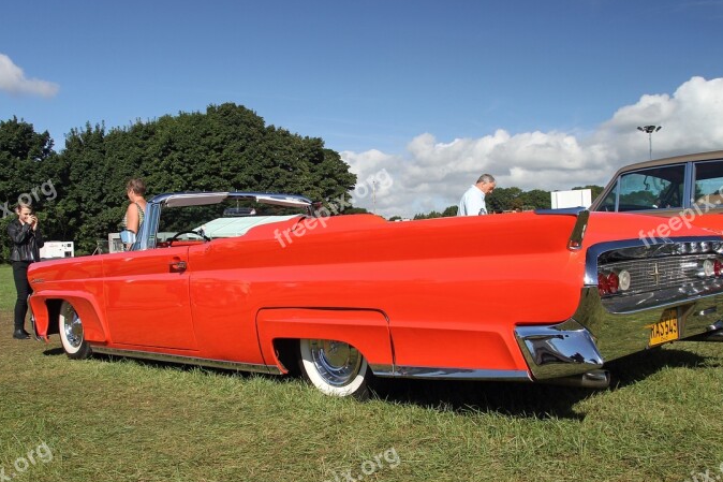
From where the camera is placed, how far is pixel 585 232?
300cm

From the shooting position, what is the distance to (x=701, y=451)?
110 inches

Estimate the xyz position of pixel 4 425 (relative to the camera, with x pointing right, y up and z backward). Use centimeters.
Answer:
(-201, -104, -367)

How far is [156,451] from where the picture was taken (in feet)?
10.4

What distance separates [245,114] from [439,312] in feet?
138

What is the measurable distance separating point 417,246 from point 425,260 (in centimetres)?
8

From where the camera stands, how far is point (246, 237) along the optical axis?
160 inches

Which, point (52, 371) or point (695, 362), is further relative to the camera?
point (52, 371)

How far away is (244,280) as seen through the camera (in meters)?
4.03

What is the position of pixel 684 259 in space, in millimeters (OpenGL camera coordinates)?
(1859, -105, -3766)

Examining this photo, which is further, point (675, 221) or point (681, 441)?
point (675, 221)

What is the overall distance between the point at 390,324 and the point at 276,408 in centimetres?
96

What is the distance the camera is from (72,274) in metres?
5.61

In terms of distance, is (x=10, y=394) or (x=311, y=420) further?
(x=10, y=394)

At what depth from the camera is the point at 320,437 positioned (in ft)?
10.5

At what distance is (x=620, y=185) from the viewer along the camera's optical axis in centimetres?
689

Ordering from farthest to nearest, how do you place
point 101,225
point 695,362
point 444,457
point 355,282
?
point 101,225, point 695,362, point 355,282, point 444,457

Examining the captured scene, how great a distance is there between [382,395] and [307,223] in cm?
110

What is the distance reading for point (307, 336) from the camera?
3.68m

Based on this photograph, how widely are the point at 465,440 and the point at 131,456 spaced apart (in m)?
1.58

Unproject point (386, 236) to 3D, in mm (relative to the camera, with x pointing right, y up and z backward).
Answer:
(128, 22, -3340)

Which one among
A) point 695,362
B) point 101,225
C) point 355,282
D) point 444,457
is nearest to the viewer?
point 444,457

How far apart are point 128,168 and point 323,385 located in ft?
145
